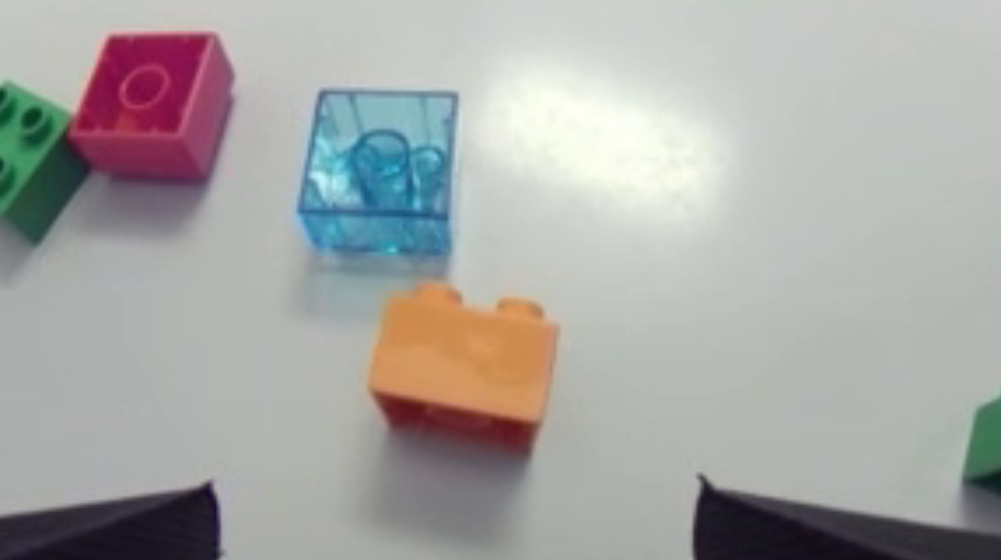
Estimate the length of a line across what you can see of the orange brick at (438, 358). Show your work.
True size ≈ 3.2 cm
Endpoints: (377, 345), (551, 382)
Size in the image = √((551 − 377)² + (382 − 345)²) = 178 px
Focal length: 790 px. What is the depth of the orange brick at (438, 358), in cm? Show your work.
Distance from the camera = focal length × true size / size in the image = 790 × 3.2 / 178 = 14.2 cm
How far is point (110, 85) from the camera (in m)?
0.185
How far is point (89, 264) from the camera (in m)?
0.185
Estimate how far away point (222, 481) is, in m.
0.166
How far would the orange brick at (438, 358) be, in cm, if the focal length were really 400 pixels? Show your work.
Distance from the camera = focal length × true size / size in the image = 400 × 3.2 / 178 = 7.2 cm
